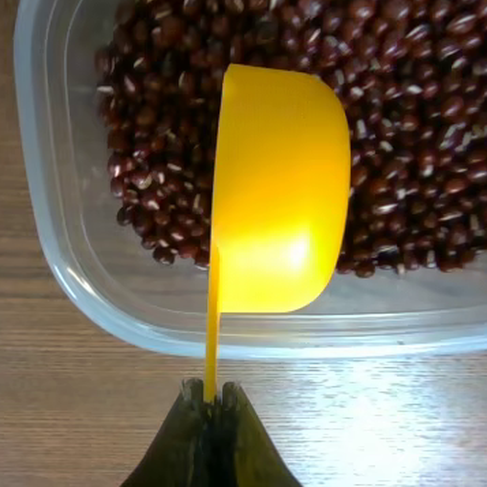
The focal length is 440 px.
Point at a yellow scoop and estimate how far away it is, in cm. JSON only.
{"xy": [281, 175], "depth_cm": 10.0}
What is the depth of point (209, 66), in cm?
12.9
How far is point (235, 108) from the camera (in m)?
0.103
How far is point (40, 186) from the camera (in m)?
0.185
